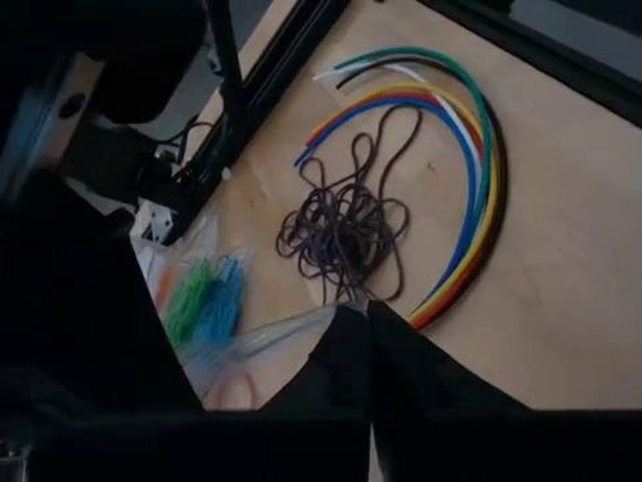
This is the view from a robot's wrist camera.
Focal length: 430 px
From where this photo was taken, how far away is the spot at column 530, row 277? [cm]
25.3 centimetres from the camera.
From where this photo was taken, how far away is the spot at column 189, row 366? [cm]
44.8 centimetres from the camera.
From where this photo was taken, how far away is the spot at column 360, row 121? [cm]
41.1 centimetres from the camera.
